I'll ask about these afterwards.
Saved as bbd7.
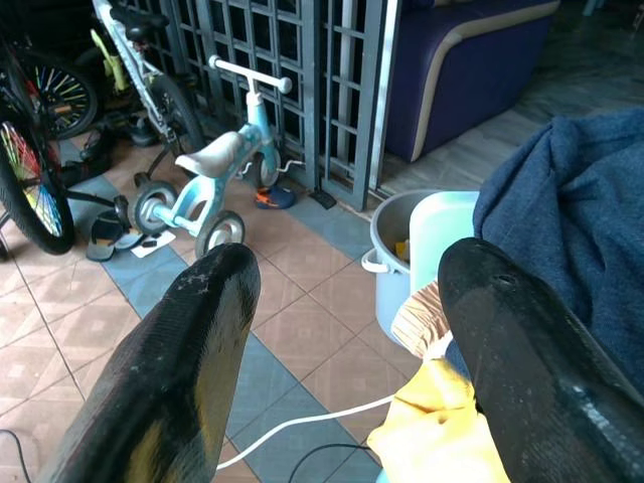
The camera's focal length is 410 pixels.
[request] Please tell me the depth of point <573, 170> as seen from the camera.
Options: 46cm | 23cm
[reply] 23cm
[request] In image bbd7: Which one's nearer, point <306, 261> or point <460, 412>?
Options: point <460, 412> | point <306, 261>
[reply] point <460, 412>
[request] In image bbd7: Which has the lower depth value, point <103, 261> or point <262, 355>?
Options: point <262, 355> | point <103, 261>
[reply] point <262, 355>
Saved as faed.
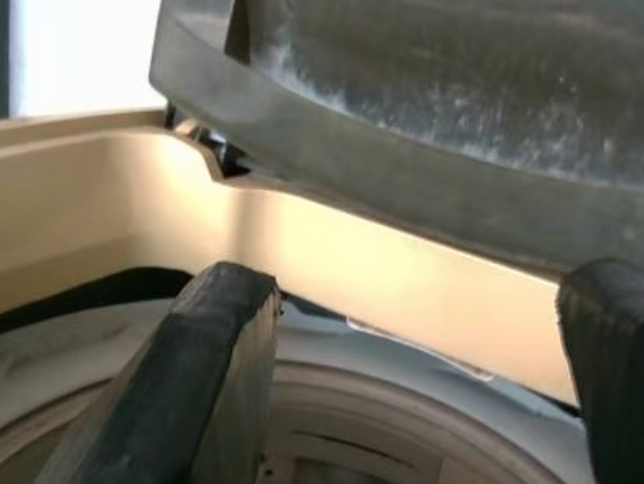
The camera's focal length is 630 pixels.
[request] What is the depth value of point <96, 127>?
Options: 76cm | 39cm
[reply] 39cm
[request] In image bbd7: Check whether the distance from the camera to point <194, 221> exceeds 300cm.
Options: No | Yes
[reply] No
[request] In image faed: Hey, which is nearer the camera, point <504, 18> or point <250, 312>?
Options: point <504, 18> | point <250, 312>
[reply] point <250, 312>
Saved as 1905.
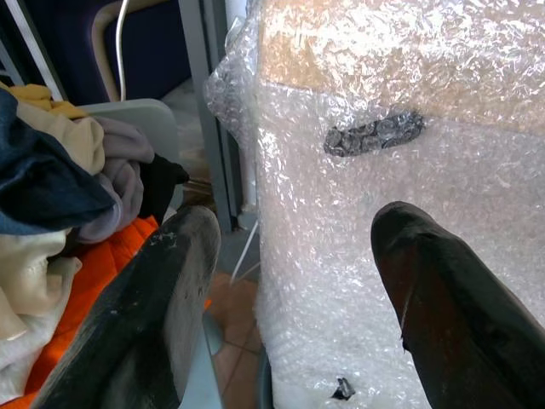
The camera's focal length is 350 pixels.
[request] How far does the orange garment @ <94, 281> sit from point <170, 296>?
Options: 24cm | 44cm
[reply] 24cm
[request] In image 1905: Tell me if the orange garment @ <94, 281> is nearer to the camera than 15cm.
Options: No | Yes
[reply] No
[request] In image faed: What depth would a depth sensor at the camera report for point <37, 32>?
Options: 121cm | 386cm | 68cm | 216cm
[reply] 68cm
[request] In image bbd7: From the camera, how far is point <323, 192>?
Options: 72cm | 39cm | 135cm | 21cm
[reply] 135cm
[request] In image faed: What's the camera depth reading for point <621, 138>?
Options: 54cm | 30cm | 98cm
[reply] 30cm
